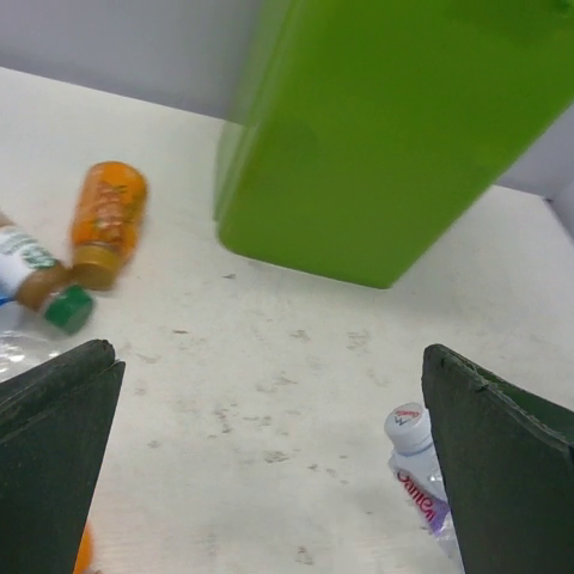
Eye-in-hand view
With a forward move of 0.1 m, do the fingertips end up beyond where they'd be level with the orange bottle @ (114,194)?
No

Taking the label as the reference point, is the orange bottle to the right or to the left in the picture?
Right

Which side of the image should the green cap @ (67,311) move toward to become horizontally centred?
Right

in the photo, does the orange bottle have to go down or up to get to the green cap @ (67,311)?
Down

